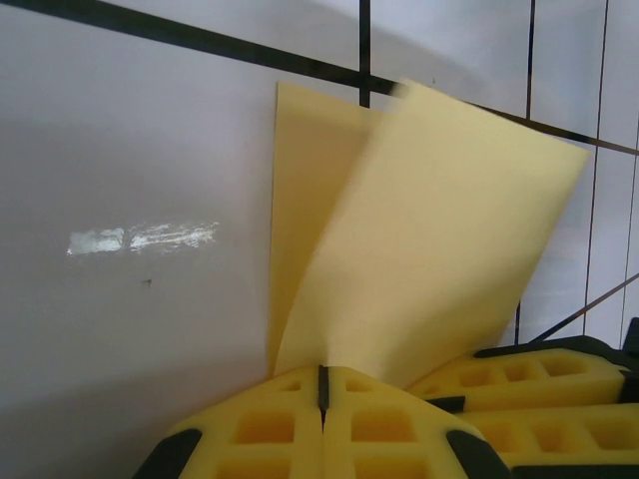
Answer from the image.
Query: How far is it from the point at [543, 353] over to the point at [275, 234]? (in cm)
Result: about 9.1 centimetres
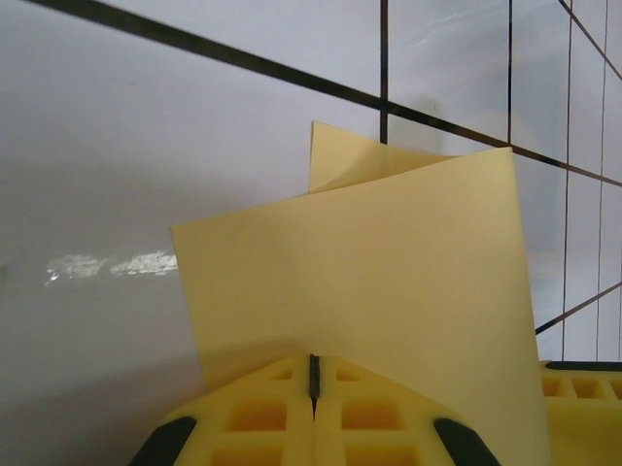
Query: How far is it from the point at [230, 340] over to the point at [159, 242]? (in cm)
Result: about 2.7 centimetres
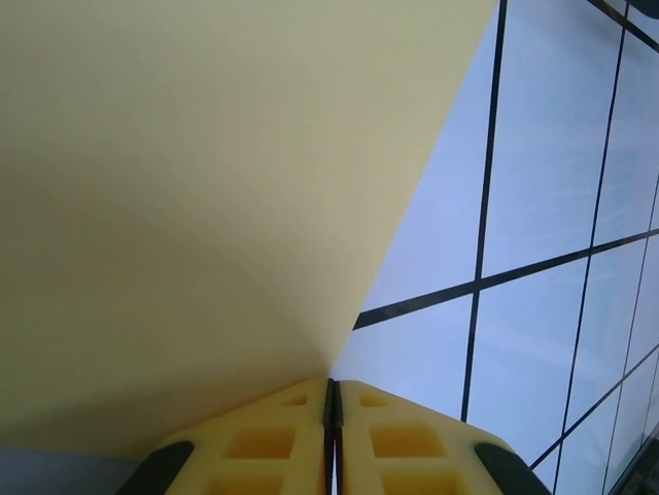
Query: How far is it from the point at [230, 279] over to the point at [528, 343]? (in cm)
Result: about 13.8 centimetres
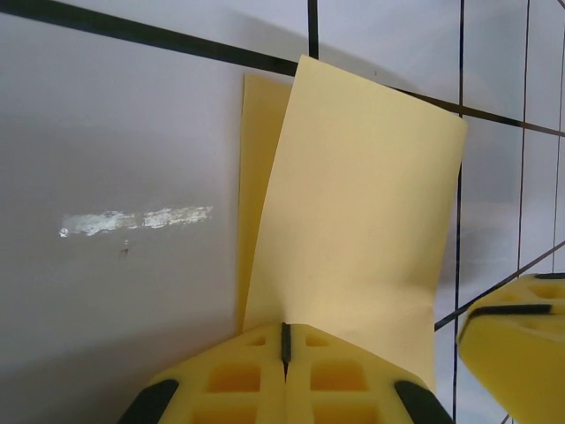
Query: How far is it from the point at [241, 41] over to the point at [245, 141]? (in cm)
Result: about 2.4 centimetres
